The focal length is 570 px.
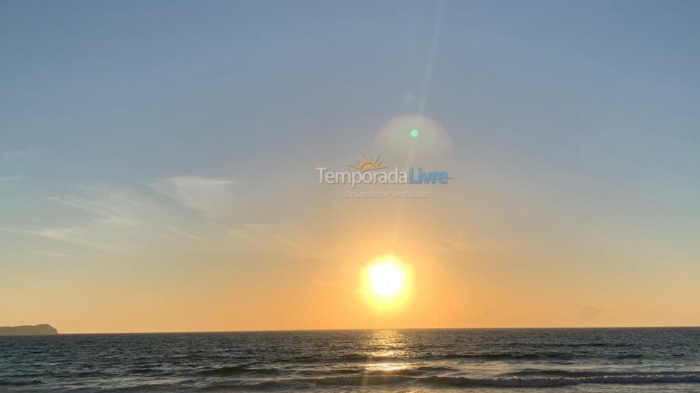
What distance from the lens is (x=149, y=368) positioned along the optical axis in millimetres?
53644

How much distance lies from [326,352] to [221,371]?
29601 mm

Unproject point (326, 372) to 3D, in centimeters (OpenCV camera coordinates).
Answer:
(-192, 1455, 4661)

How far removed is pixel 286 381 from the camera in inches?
1499

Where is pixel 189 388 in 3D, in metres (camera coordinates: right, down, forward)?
(-9.72, 11.77, 35.06)

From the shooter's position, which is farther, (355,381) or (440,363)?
(440,363)

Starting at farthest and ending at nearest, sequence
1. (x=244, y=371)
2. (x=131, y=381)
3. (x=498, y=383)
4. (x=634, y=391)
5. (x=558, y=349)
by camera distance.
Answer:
(x=558, y=349)
(x=244, y=371)
(x=131, y=381)
(x=498, y=383)
(x=634, y=391)

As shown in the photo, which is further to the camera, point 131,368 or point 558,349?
point 558,349

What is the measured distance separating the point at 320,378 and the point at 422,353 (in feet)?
114

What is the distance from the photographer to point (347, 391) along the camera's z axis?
32.3 meters

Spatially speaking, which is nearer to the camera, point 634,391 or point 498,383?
point 634,391

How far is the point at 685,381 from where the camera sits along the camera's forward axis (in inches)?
1296

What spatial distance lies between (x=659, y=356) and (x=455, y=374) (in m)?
31.9

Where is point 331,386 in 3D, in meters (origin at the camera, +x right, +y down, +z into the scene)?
(-1.16, 12.06, 35.80)

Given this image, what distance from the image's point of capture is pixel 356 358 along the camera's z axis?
64716 millimetres

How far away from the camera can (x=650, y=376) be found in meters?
34.6

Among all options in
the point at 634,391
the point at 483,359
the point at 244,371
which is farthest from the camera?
the point at 483,359

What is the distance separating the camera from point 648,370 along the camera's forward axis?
44.4 m

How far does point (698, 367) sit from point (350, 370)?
29.9m

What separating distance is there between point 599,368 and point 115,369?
141 ft

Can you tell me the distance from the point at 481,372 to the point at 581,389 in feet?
46.6

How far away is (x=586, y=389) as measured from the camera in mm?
30733

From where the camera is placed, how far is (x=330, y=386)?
35361 millimetres
